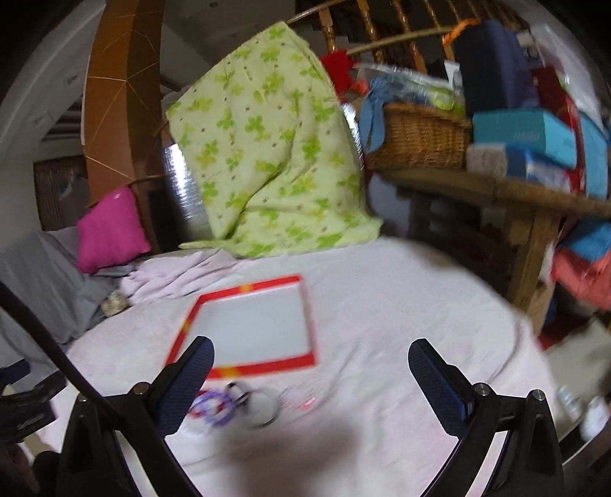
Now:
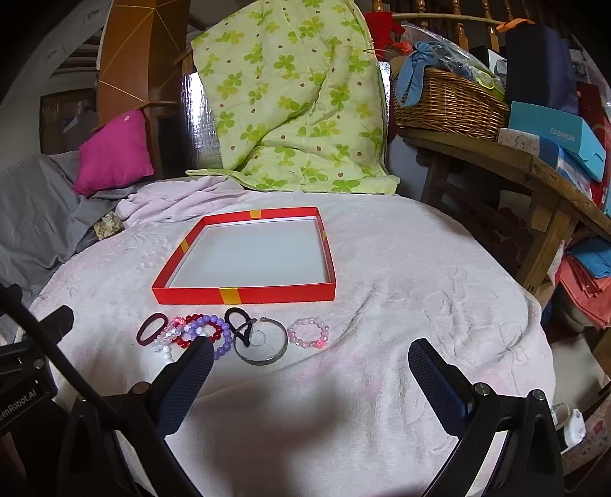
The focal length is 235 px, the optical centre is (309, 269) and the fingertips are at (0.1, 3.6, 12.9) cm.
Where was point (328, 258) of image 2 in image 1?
[311, 325]
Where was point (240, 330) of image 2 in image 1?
[239, 401]
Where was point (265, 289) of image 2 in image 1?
[258, 362]
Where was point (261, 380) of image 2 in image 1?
[263, 437]
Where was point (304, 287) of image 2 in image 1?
[290, 357]
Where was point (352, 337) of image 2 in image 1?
[334, 397]
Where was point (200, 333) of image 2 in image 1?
[206, 406]
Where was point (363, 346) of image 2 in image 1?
[344, 404]
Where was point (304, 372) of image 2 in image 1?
[297, 427]
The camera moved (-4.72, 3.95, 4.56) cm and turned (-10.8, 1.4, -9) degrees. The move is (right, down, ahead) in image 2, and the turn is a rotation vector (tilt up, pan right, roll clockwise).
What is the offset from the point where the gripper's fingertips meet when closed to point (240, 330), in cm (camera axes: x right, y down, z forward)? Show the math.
Same point in image 1: (239, 401)
Lens distortion: too large to triangulate
Estimated depth ≈ 26.7 cm
Right of the camera ≈ -8.3 cm
Down from the camera ≈ 7.4 cm
Offset = (right, down, depth) − fingertips = (-8.3, 7.4, 26.7) − (0.1, 3.6, 12.9) = (-8.4, 3.8, 13.8) cm
Would closing now pinch that exact spot? no
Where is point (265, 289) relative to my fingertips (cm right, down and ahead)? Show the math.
Same point in image 1: (258, 362)
Lens distortion: too large to triangulate
Estimated depth ≈ 29.0 cm
Right of the camera = (x − centre x) × depth ÷ focal length = (265 − 309) × 29.0 ÷ 235 = -5.4 cm
Down from the camera = (y − centre y) × depth ÷ focal length = (289 − 269) × 29.0 ÷ 235 = 2.5 cm
Offset = (right, down, depth) − fingertips = (-5.4, 2.5, 29.0) − (0.1, 3.6, 12.9) = (-5.5, -1.1, 16.1) cm
Would closing now pinch that exact spot? no
